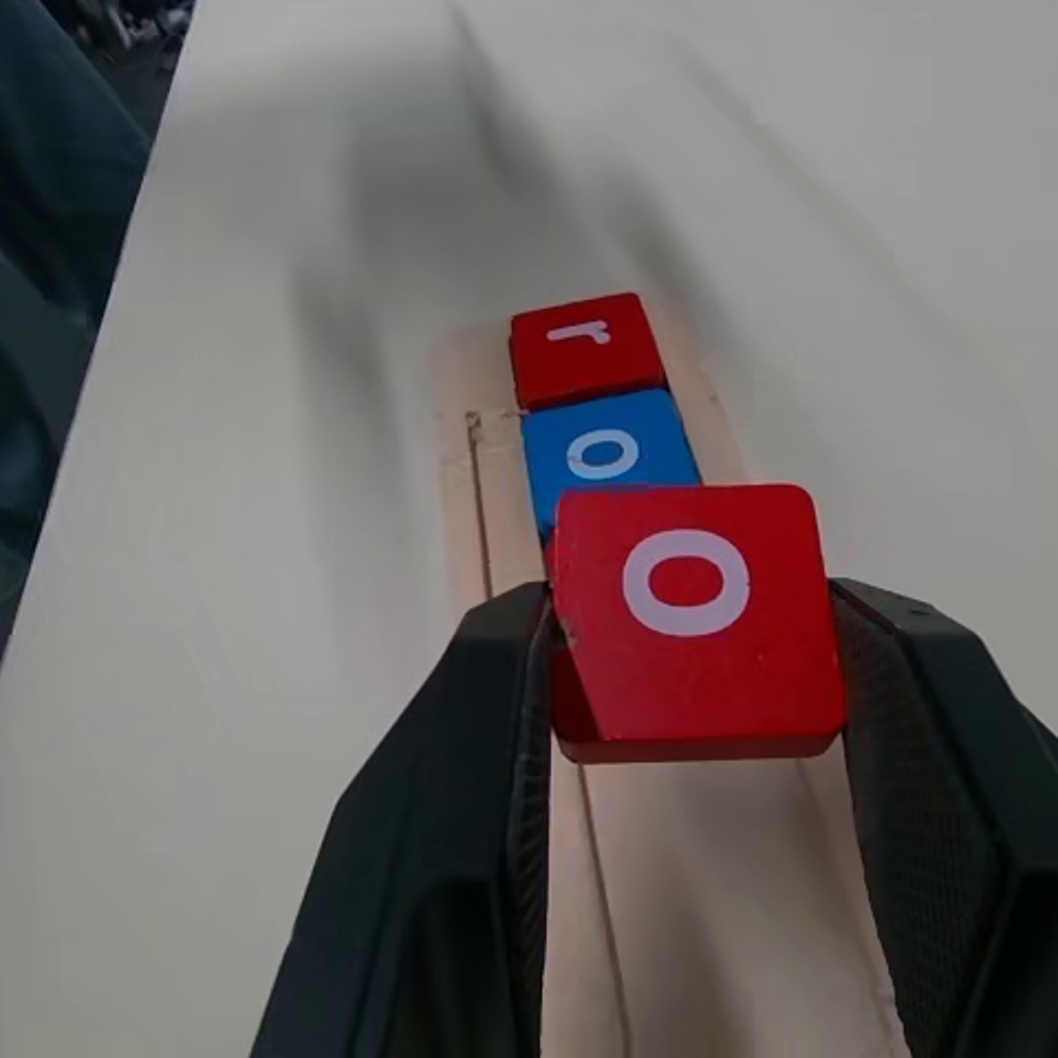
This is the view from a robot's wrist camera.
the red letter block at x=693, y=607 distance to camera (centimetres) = 10
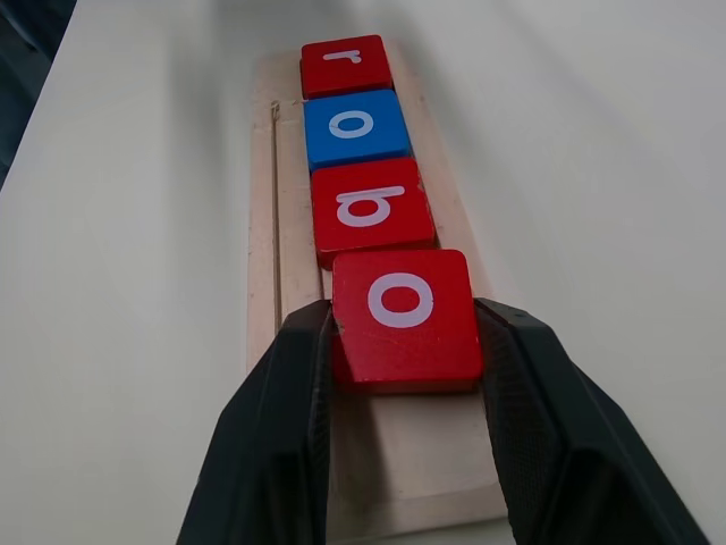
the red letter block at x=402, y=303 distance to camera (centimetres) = 10
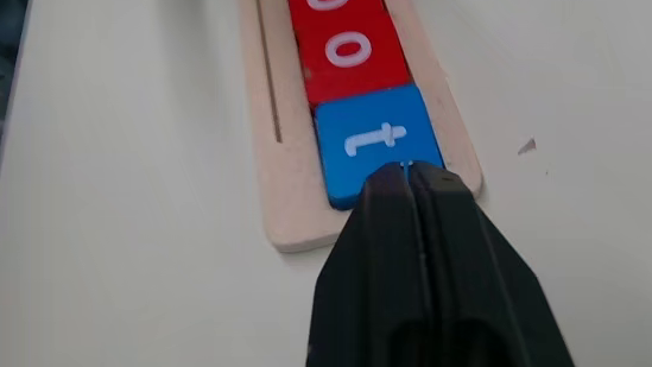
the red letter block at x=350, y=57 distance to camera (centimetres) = 15
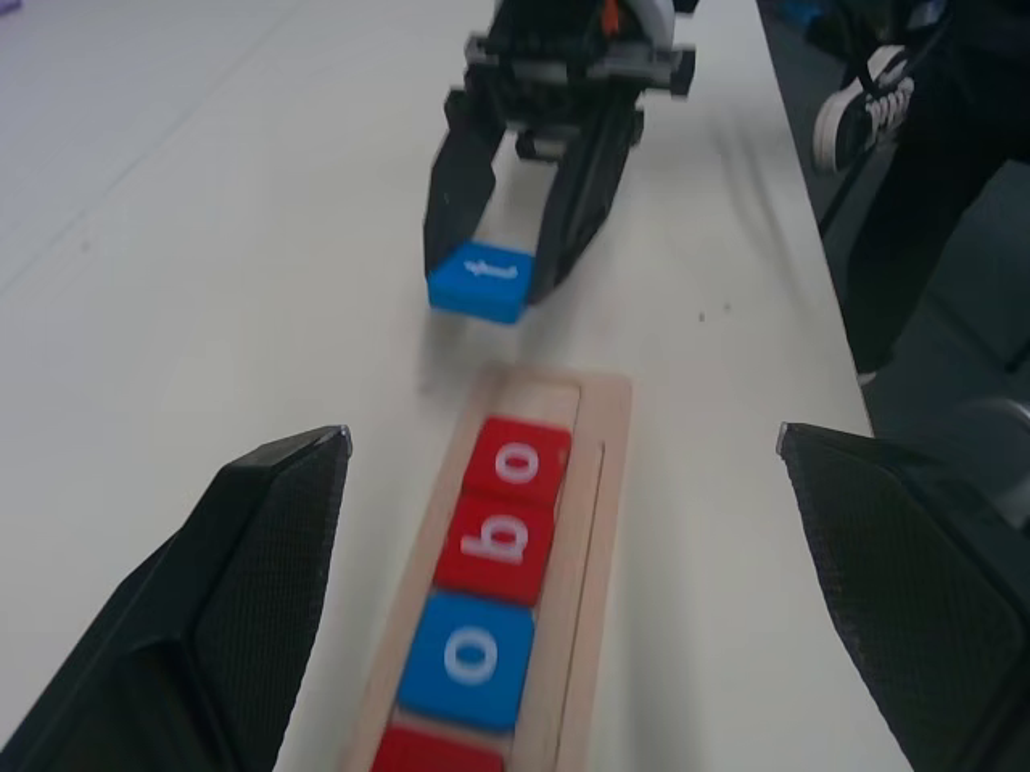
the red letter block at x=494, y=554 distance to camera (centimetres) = 19
